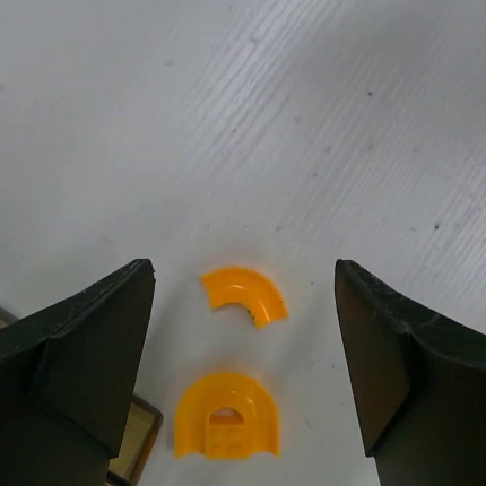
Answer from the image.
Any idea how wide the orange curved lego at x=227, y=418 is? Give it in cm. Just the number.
4.6
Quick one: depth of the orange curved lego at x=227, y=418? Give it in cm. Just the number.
20.1
